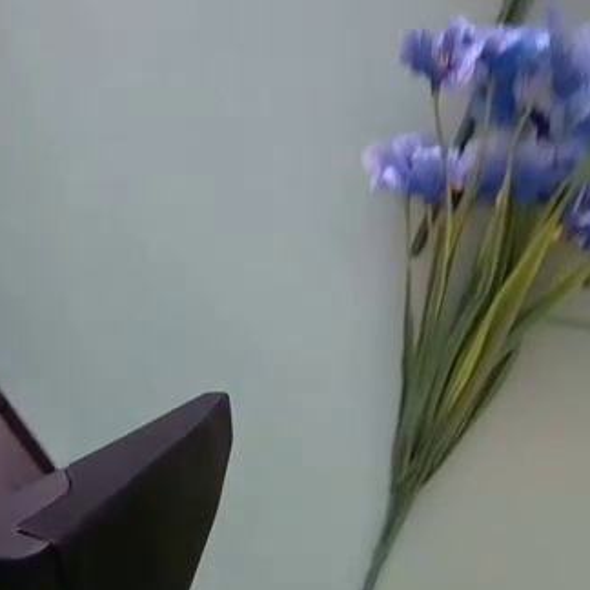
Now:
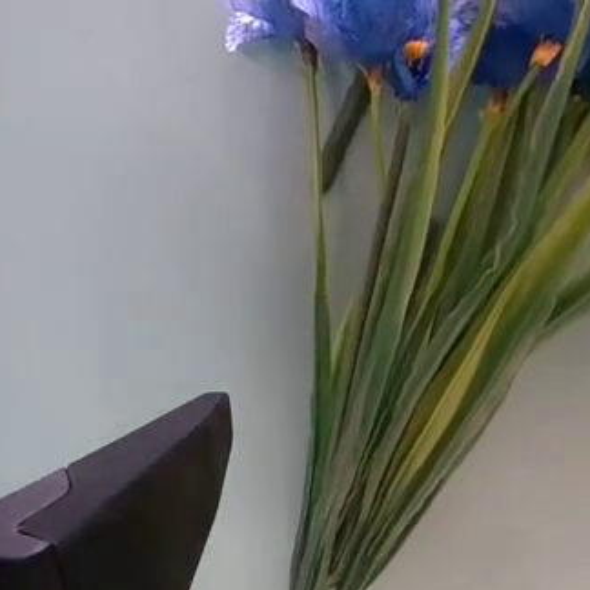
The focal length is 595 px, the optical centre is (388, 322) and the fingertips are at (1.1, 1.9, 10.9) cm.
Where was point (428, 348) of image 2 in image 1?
[455, 334]
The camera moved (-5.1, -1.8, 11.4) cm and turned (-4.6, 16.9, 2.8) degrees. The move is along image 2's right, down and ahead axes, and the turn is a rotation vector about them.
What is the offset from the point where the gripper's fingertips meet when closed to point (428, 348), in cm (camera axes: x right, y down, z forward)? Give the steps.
In image 1: (455, 334)
Lens distortion: small
Corrected for the turn = (455, 334) rotated by (4.6, -16.9, -2.8) degrees = (277, 287)
Disparity in x = 277 − 428 = -151 px
Pixels from centre = 277 − 388 = -111 px
Depth = (focal length × move right − pixels from centre × move ahead) / disparity = (595 × (-5.1) − (-111) × 11.4) / (-151) = (-3034.5 − (-1265.4)) / (-151) = -1769.1 / (-151) = 11.7 cm
Right of the camera = (x − centre x) × depth / focal length = (428 − 388) × 11.7 / 595 = 0.8 cm
Down from the camera = (y − centre y) × depth / focal length = (348 − 322) × 11.7 / 595 = 0.5 cm
From the fingertips = (right, down, depth) − fingertips = (0.8, 0.5, 11.7) − (1.1, 1.9, 10.9) = (-0.3, -1.4, 0.8) cm
Between the fingers? maybe
